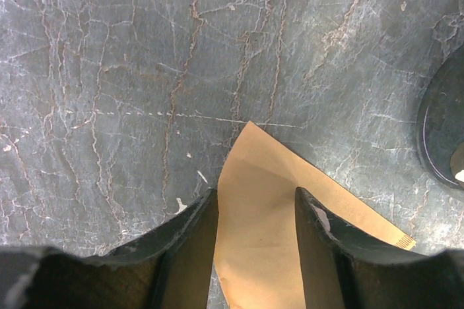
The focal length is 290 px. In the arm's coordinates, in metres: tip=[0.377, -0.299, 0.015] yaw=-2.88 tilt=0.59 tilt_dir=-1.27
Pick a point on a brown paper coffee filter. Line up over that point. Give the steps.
Brown paper coffee filter: pixel (265, 171)
Where the gripper would land: (255, 193)
Gap right in the picture: about 0.004 m
Gap up in the picture: about 0.012 m
Picture right, in the arm's axes = (cos(yaw), sin(yaw)) = (cos(-2.88), sin(-2.88)) = (-0.966, -0.259)
Picture up, in the arm's axes = (-sin(yaw), cos(yaw)) = (0.259, -0.966)
Move = gap right * picture right + gap up * picture up = 0.004 * (-0.966, -0.259) + 0.012 * (0.259, -0.966) = (-0.001, -0.013) m
Target = tip + move = (0.377, -0.299) + (-0.001, -0.013) = (0.376, -0.312) m
Distance to move = sqrt((-0.001)^2 + (-0.013)^2) = 0.013 m
Lined up to begin with (within 0.02 m)? 0.013 < 0.02, so yes
